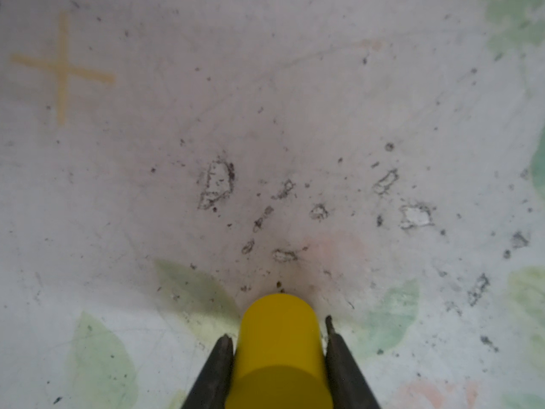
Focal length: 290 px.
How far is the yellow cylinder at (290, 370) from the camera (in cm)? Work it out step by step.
True size ≈ 2.7 cm
Opposite edges: (231, 381), (324, 364)
Size in pixels = √((324 - 231)² + (381 - 364)²) = 95 px
Depth = focal length · true size / size in pixels = 290 · 2.7 / 95 = 8.2 cm
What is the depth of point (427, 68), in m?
0.089
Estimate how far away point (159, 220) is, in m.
0.103
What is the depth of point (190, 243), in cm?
10.5
